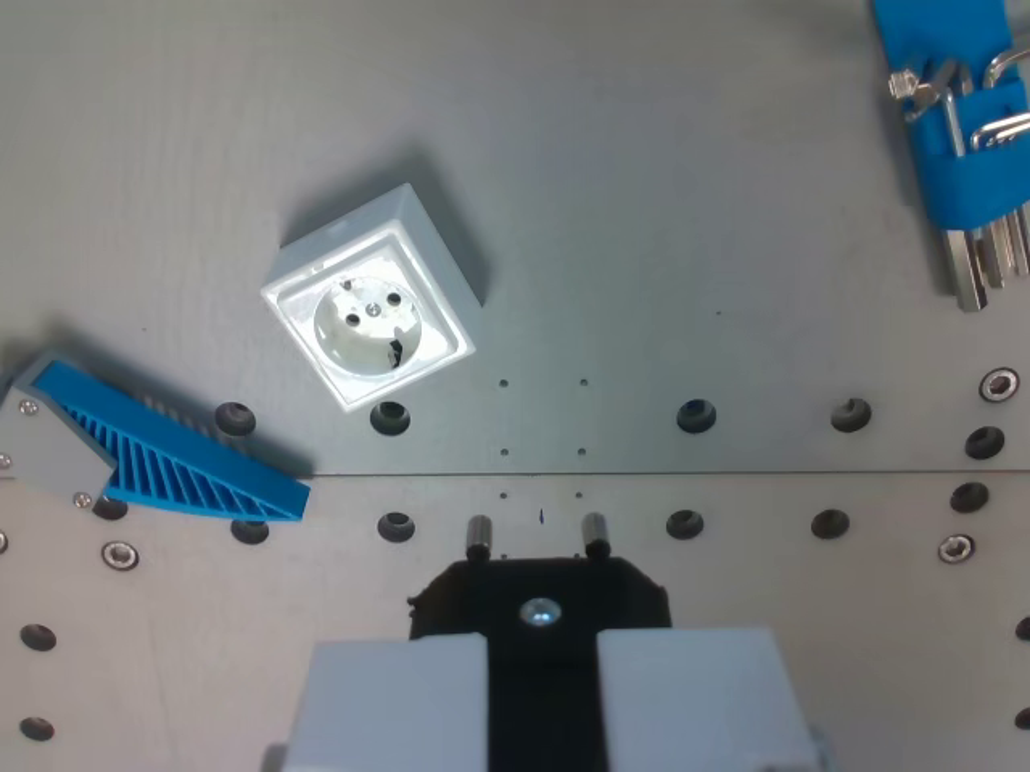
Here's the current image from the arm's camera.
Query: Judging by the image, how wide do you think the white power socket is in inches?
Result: about 2.7 inches
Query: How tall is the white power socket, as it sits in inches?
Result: about 2.0 inches
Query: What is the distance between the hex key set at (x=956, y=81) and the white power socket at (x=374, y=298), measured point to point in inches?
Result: about 9.0 inches
